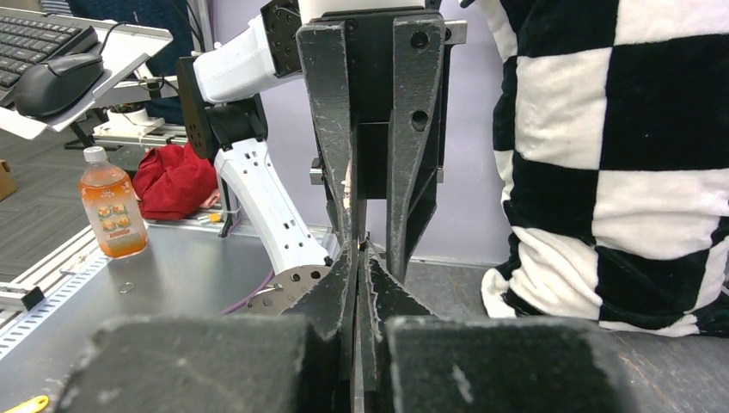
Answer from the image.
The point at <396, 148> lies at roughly 6 inches from the camera.
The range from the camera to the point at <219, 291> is 25 inches.
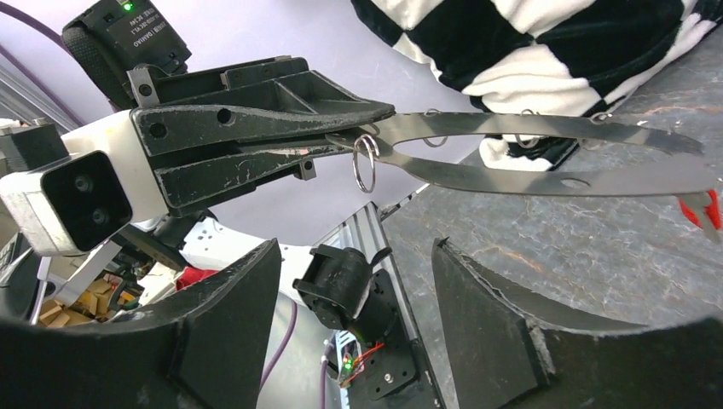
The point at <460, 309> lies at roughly 4 inches from the camera.
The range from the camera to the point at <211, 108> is 7 inches.
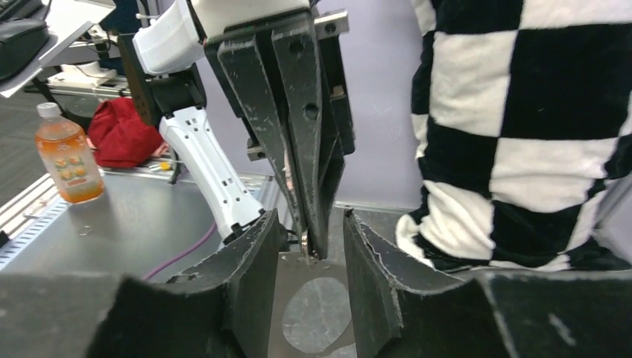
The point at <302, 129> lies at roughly 7 inches from the camera.
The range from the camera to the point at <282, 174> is 7 inches.
